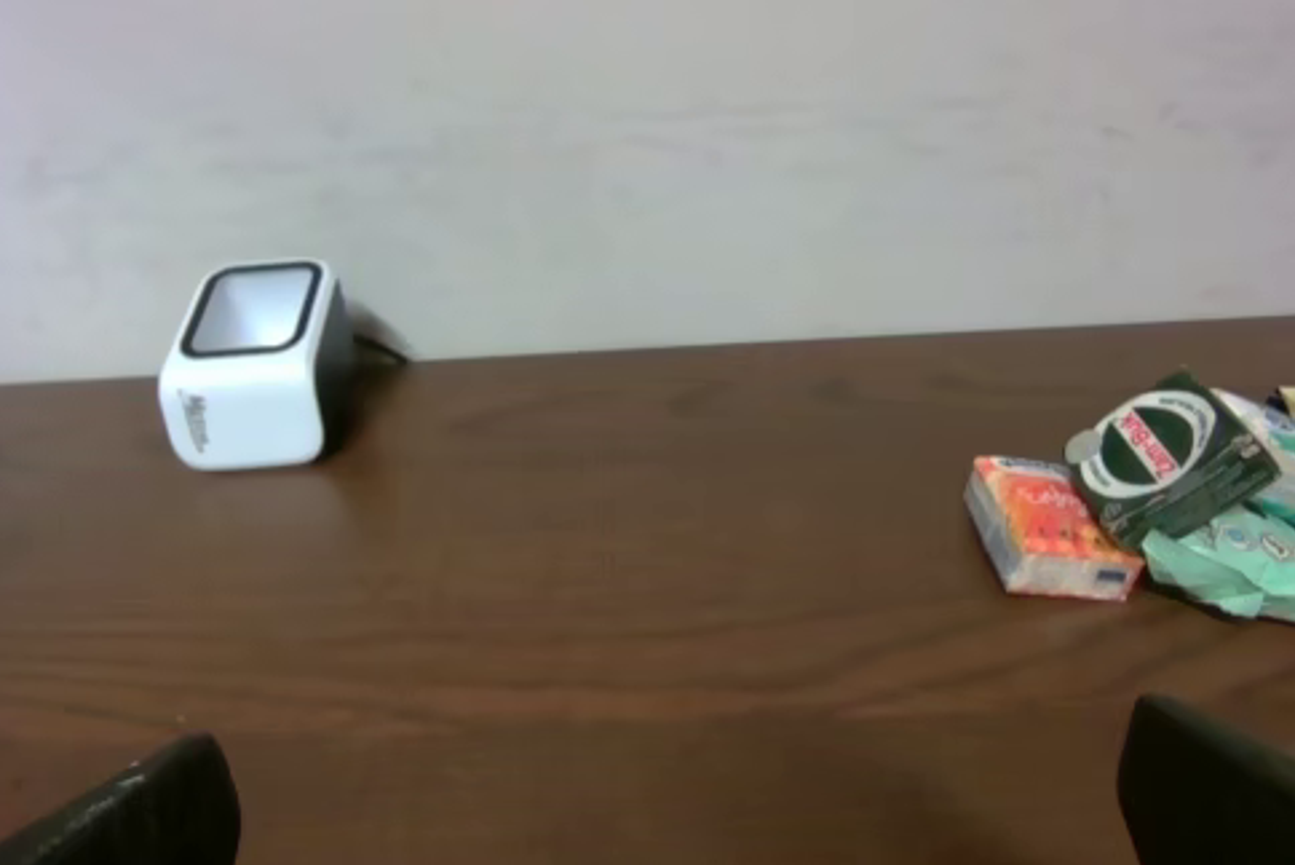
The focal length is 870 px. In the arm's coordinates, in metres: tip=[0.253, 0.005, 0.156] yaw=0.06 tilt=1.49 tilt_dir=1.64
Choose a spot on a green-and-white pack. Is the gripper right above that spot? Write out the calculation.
Green-and-white pack: at (1173, 464)
Going straight down, the gripper lands: below the picture
Error right in the picture ≈ 0.198 m
Error up in the picture ≈ 0.238 m
Picture right, in the arm's axes = (cos(yaw), sin(yaw)) = (cos(0.06), sin(0.06)) = (0.998, 0.060)
Picture up, in the arm's axes = (-sin(yaw), cos(yaw)) = (-0.060, 0.998)
Move = error right × picture right + error up × picture up = 0.198 × (0.998, 0.060) + 0.238 × (-0.060, 0.998) = (0.183, 0.249) m
Target = tip + move = (0.253, 0.005) + (0.183, 0.249) = (0.436, 0.254) m
Distance to move = √(0.183² + 0.249²) = 0.309 m
Lined up (within 0.02 m)? 0.309 ≥ 0.02, so no
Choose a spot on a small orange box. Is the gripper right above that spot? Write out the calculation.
Small orange box: at (1044, 523)
Going straight down, the gripper lands: below the picture
Error right in the picture ≈ 0.153 m
Error up in the picture ≈ 0.243 m
Picture right, in the arm's axes = (cos(yaw), sin(yaw)) = (cos(0.06), sin(0.06)) = (0.998, 0.060)
Picture up, in the arm's axes = (-sin(yaw), cos(yaw)) = (-0.060, 0.998)
Move = error right × picture right + error up × picture up = 0.153 × (0.998, 0.060) + 0.243 × (-0.060, 0.998) = (0.138, 0.252) m
Target = tip + move = (0.253, 0.005) + (0.138, 0.252) = (0.391, 0.257) m
Distance to move = √(0.138² + 0.252²) = 0.287 m
Lined up (within 0.02 m)? 0.287 ≥ 0.02, so no
